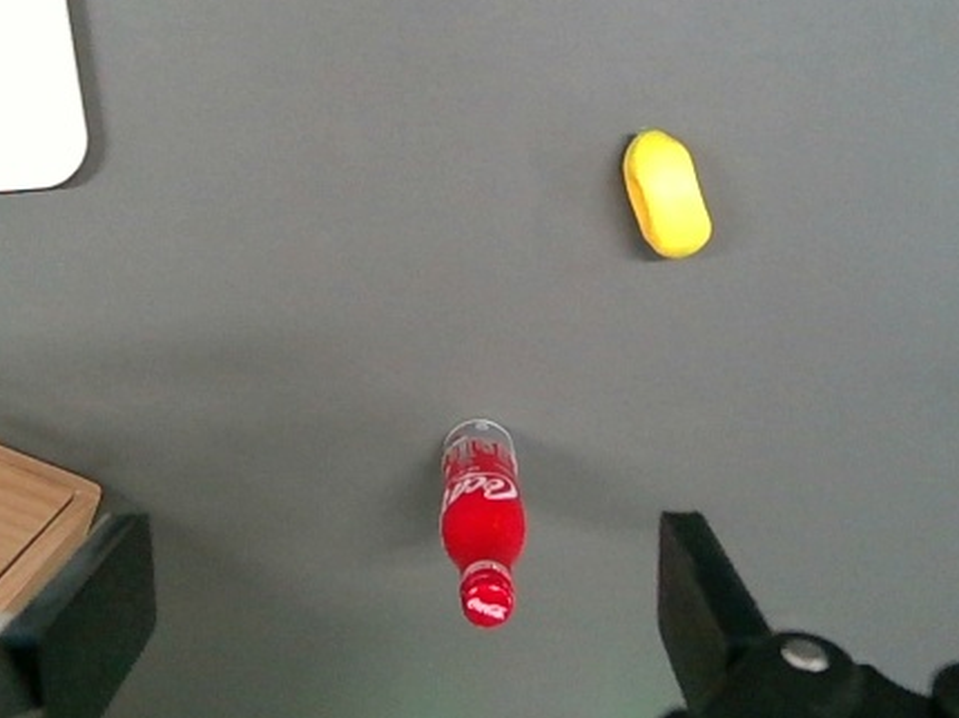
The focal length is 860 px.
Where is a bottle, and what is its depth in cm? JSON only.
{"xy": [480, 513], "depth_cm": 51.0}
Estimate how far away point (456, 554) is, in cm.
49.7
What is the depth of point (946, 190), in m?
0.597
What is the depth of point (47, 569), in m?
0.507
